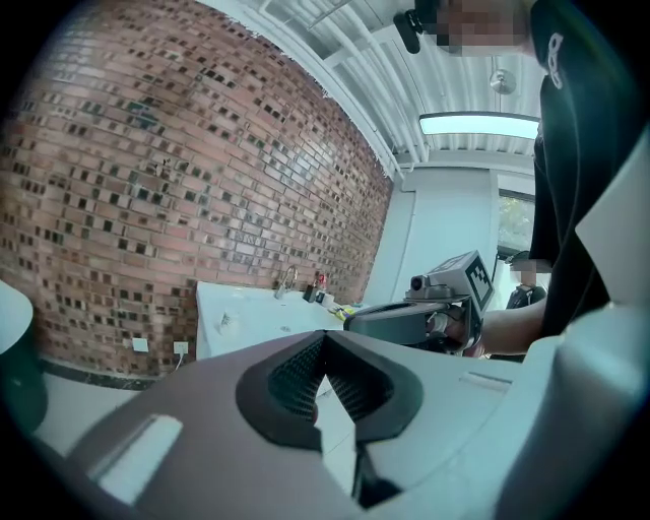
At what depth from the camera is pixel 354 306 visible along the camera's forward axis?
1555 millimetres

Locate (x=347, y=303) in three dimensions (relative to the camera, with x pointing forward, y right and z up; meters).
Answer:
(1.849, 0.276, -0.554)

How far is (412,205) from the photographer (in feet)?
6.13

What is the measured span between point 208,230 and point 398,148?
2.54 meters

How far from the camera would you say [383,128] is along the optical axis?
1.59 metres

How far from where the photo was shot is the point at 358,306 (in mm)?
1570

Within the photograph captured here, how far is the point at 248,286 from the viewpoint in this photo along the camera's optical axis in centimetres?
90.1

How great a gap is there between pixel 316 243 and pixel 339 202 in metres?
0.44

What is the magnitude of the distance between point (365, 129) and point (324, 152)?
2.277 ft

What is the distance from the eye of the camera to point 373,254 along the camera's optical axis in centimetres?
202.1

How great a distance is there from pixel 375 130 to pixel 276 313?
1861 millimetres

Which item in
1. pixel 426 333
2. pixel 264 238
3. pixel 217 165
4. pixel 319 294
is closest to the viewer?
pixel 426 333

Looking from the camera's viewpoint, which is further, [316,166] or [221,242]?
[316,166]

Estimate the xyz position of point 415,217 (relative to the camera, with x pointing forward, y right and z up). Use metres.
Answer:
(1.808, 1.183, 0.536)

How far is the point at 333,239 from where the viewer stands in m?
1.38

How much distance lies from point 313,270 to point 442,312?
1181mm

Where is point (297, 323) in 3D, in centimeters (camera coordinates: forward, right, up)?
(78.5, -15.4, -35.1)

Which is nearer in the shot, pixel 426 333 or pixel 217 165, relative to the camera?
pixel 426 333

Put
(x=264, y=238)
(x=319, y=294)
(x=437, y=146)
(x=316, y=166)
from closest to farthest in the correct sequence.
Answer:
1. (x=264, y=238)
2. (x=316, y=166)
3. (x=319, y=294)
4. (x=437, y=146)

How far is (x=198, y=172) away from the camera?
56.2 cm

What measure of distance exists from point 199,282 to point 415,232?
2.18 m

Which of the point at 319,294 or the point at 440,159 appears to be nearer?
the point at 319,294

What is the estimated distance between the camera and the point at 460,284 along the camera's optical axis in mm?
136
